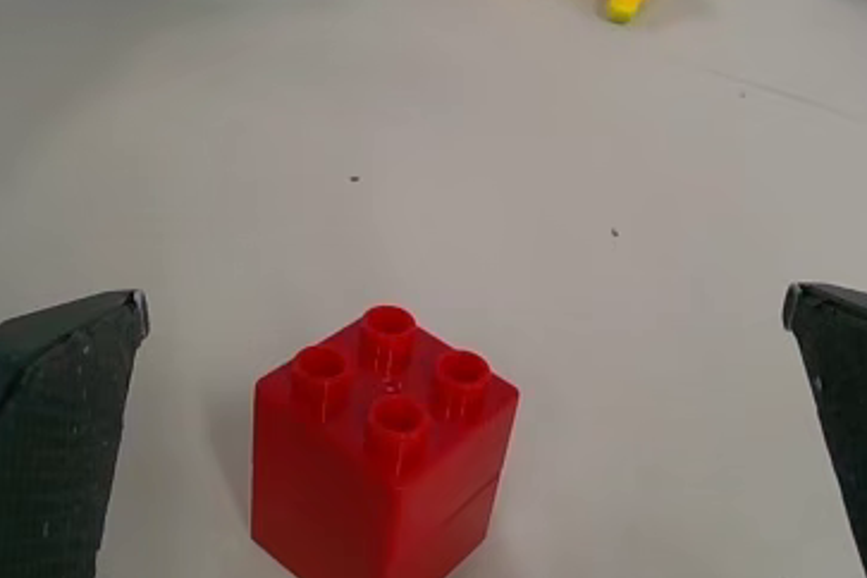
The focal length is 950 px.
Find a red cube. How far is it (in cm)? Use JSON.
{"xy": [383, 428], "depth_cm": 13.7}
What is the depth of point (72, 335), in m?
0.083
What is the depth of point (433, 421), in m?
0.146
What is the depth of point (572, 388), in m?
0.210
